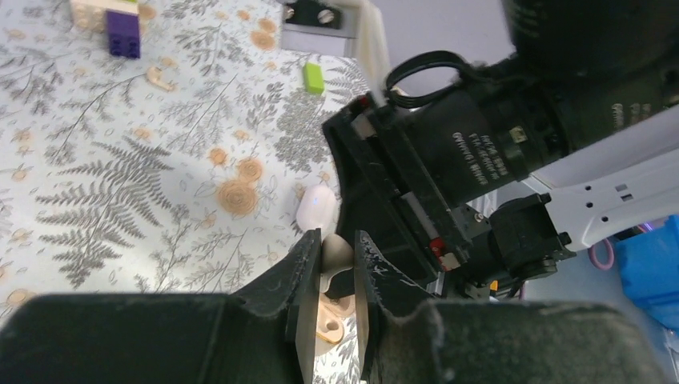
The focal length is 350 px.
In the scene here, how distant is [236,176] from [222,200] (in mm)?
36

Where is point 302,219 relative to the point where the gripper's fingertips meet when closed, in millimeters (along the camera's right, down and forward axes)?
(-42, 8, 242)

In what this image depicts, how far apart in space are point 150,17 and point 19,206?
0.968ft

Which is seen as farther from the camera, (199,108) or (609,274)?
(609,274)

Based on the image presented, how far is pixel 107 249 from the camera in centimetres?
30.3

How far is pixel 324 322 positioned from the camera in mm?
217

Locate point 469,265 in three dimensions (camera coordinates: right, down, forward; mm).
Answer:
(171, 93, 457)

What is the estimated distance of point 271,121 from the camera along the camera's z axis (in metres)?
0.46

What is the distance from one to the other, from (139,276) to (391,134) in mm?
272

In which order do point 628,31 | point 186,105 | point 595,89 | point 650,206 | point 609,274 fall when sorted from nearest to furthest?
point 628,31 < point 595,89 < point 650,206 < point 186,105 < point 609,274

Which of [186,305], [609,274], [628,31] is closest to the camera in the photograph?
[186,305]

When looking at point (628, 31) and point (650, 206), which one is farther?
point (650, 206)

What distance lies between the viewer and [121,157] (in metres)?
0.35

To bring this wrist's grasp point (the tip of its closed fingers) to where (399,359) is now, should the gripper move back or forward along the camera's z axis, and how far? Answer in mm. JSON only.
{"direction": "back", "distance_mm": 104}

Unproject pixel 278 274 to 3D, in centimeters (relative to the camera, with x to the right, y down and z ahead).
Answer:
(-1.7, 2.2, 9.4)

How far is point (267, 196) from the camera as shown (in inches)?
15.85

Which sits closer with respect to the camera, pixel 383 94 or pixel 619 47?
pixel 619 47

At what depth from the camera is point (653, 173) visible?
1.049ft

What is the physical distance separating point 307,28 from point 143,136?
0.29 m

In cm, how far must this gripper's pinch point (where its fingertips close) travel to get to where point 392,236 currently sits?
5.0

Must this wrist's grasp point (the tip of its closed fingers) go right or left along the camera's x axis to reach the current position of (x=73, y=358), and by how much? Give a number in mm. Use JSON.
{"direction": "left", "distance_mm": 22}

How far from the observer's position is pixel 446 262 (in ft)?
0.56

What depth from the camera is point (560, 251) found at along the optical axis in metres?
0.36

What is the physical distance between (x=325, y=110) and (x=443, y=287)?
0.30 metres

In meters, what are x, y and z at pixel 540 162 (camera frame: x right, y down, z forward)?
(0.091, -0.015, 0.156)

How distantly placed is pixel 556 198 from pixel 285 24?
342 mm

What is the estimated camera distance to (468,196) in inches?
6.70
